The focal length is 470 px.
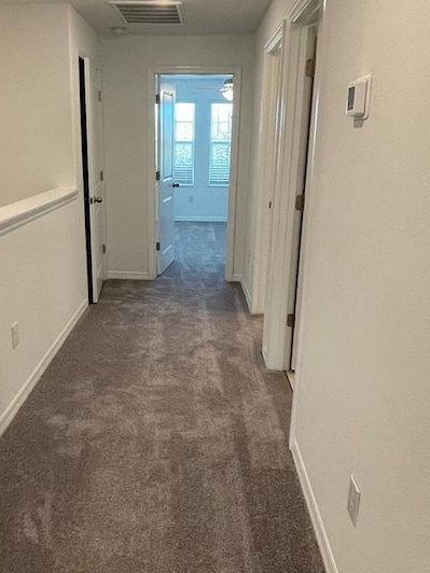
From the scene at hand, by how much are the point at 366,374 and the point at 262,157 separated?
8.90 feet

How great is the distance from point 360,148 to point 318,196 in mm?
477

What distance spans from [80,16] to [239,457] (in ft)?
11.1

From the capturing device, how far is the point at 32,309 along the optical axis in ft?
8.87

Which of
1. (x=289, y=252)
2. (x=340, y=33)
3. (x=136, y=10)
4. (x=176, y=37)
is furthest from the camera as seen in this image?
(x=176, y=37)

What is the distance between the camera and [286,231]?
2794 millimetres

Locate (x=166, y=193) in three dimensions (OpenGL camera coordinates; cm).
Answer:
(-53, 101, -504)

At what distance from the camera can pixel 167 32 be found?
13.8ft

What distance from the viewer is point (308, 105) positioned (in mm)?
2635

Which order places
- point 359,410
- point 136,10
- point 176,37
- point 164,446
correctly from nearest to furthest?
point 359,410 < point 164,446 < point 136,10 < point 176,37

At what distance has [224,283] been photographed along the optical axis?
16.1 feet

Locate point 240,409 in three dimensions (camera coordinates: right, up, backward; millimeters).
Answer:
(137, -675, -2604)

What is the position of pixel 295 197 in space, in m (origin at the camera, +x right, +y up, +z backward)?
(0.46, 0.51, -2.74)

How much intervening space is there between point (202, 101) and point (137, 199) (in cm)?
357

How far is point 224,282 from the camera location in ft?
16.2

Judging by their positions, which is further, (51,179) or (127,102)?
(127,102)

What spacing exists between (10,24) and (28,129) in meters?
0.73

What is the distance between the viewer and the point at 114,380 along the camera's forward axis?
2.84 metres

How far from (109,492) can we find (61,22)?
3135 millimetres

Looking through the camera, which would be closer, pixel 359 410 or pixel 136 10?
pixel 359 410

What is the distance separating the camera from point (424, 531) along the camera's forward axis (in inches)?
38.6

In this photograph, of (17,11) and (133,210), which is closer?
(17,11)

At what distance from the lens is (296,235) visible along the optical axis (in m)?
2.84
